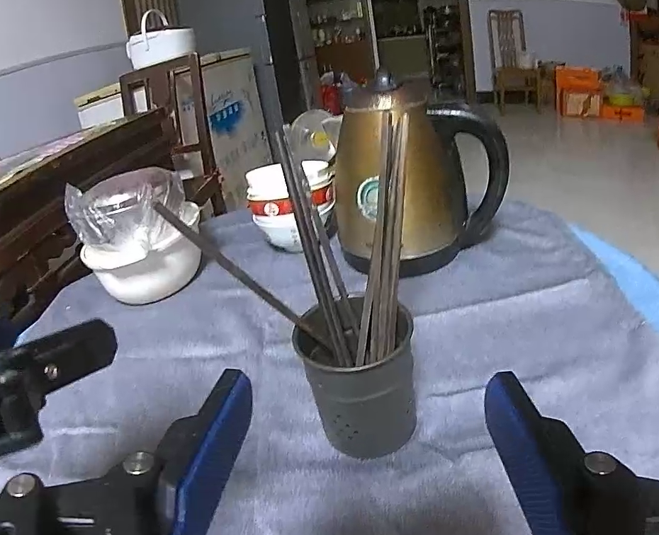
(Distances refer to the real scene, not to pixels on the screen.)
[INFO] the spot at pixel <373, 27> to the spot at pixel <538, 65> straight line: 174.5 cm
[INFO] spatial distance the spot at pixel <552, 534> to the spot at pixel <73, 147>: 84.9 cm
[INFO] extra depth of the spot at pixel <421, 422> over the spot at pixel <552, 534>: 26.1 cm
[INFO] estimated 3D distance, the spot at pixel <421, 422> to the spot at pixel <470, 519>: 9.4 cm
[INFO] nearer of the spot at pixel <73, 147> and the spot at pixel <371, 444>: The spot at pixel <371, 444>
[INFO] the spot at pixel <373, 27> camera distance: 405.7 cm
